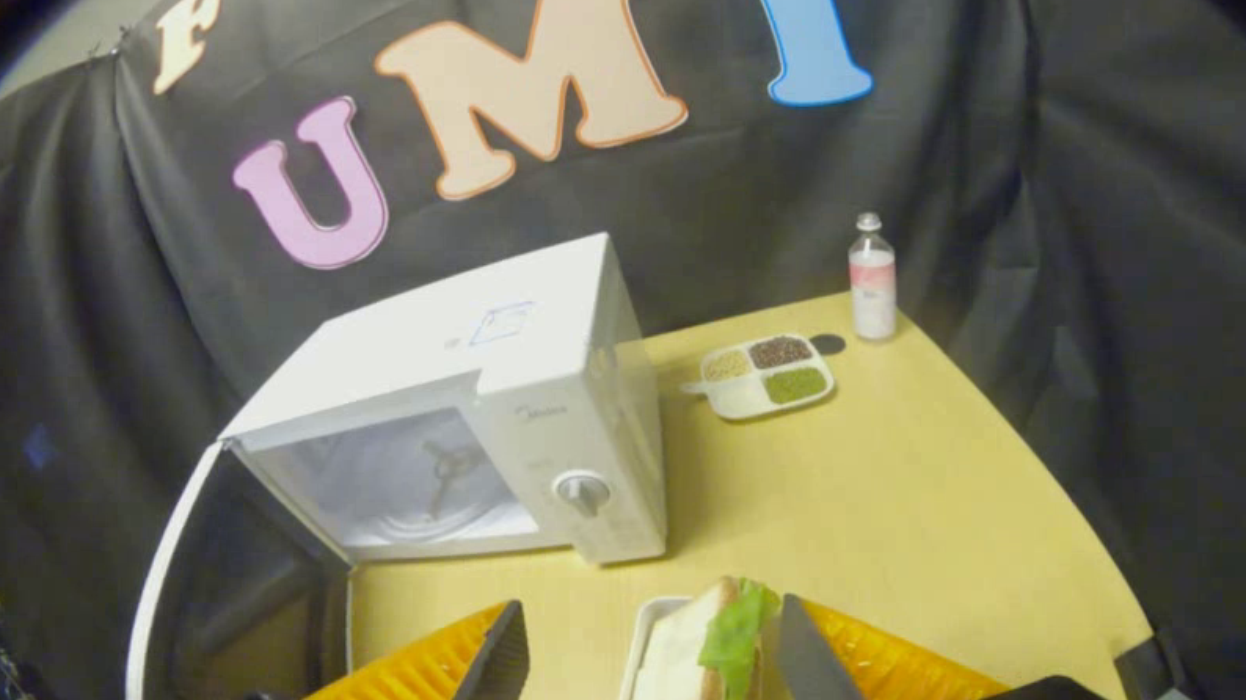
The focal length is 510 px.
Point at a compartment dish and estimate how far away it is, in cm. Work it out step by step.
Pixel: (763, 374)
Edges: (698, 392), (826, 362)
Apparent span = sqrt((826 - 698)^2 + (392 - 362)^2) = 131 px
True span ≈ 17.5 cm
Depth = focal length * true span / apparent span = 510 * 17.5 / 131 = 68.1 cm
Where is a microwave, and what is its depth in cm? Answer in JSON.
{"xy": [488, 405], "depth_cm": 34.3}
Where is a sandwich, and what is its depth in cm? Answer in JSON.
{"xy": [700, 648], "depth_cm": 25.7}
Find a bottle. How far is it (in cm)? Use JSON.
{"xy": [873, 280], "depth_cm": 58.1}
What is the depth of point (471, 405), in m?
0.351
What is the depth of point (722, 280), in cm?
75.3
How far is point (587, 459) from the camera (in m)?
0.369
